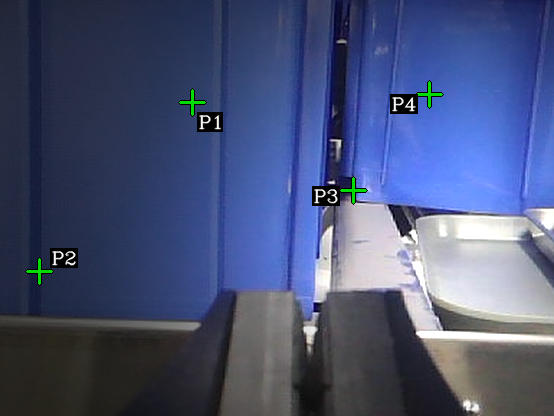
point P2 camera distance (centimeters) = 28.4
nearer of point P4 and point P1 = point P1
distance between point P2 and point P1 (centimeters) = 9.0
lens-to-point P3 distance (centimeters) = 53.1
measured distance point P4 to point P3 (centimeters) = 9.1
